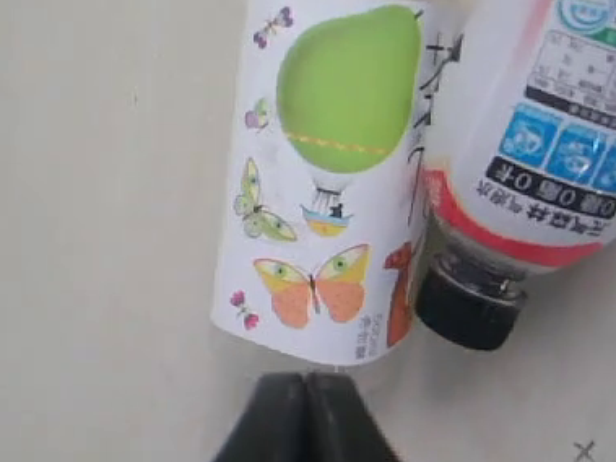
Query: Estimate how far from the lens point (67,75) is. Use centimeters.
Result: approximately 35.2 cm
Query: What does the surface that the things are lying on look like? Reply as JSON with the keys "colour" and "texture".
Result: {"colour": "off-white", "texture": "smooth and plain"}
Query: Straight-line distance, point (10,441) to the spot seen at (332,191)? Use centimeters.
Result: approximately 26.7 cm
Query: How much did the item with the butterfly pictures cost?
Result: Can't tell from the photo.
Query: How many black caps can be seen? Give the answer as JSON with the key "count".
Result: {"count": 1}
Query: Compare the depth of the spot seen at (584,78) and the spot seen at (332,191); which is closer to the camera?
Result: the spot seen at (584,78)
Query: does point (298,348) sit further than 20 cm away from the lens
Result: yes
